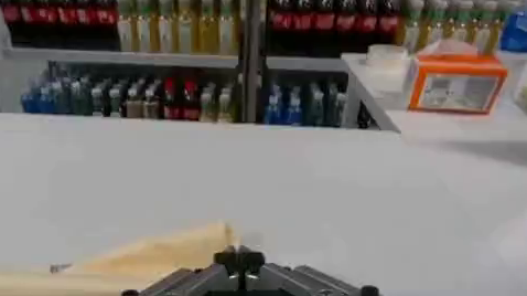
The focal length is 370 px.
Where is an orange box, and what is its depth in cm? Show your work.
Pixel: (453, 83)
Opposite edges: (453, 111), (456, 55)
Size in the image = √((456 - 453)² + (111 - 55)²) = 56 px
True size ≈ 10.2 cm
Depth = focal length × true size / size in the image = 370 × 10.2 / 56 = 67.4 cm
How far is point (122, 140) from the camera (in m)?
0.556
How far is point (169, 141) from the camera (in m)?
0.556
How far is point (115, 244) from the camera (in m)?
0.364
